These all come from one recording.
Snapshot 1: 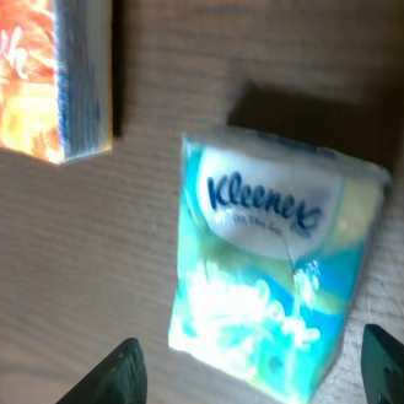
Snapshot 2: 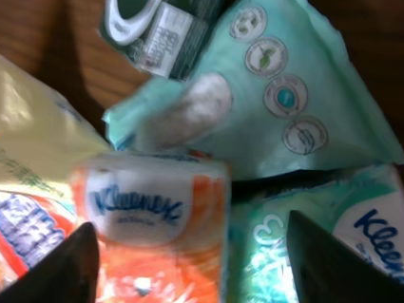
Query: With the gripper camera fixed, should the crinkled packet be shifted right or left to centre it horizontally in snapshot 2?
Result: right
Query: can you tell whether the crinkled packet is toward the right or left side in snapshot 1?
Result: right
